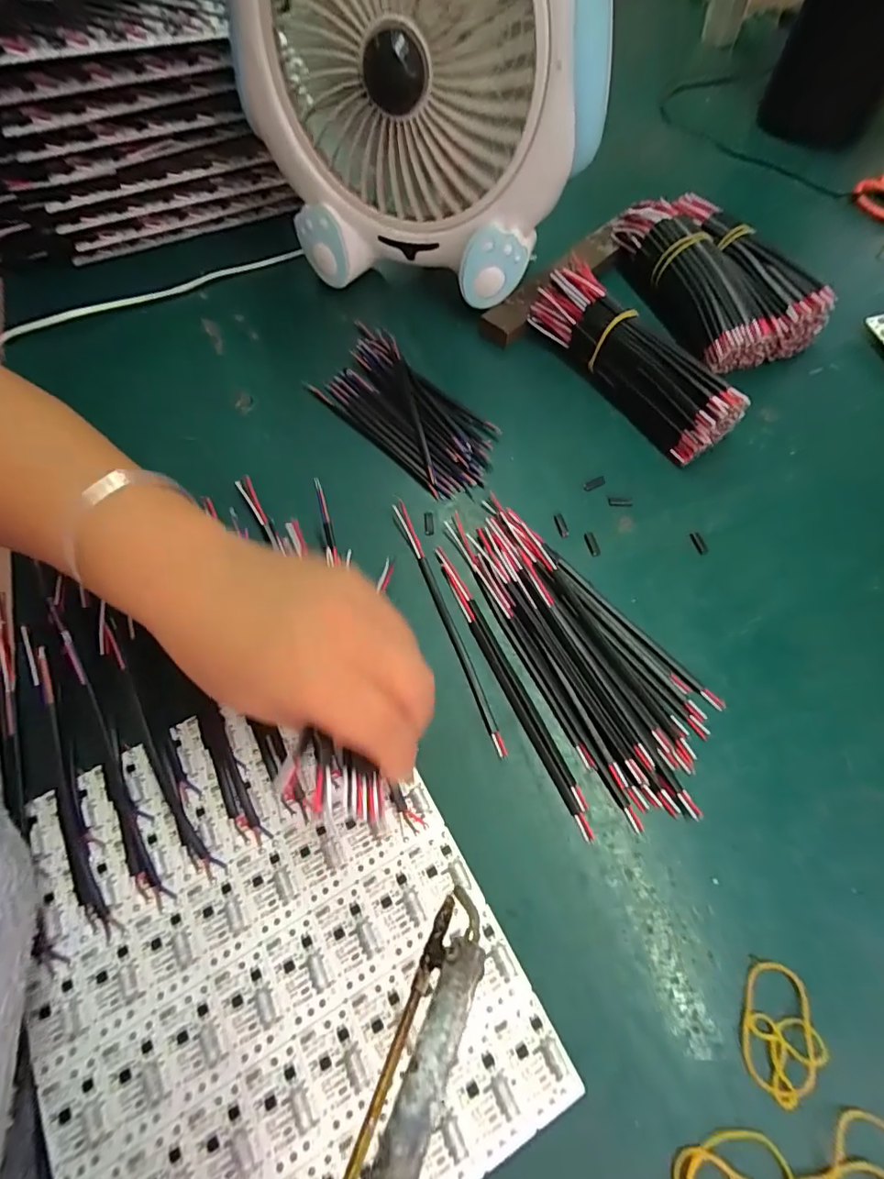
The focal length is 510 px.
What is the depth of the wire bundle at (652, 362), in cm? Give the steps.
Endpoints: (538, 288), (722, 440)
Actual size ≈ 17.6 cm
Apparent size = √((722 - 538)² + (440 - 288)²) = 239 px
Distance from the camera = focal length × actual size / apparent size = 510 × 17.6 / 239 = 37.6 cm
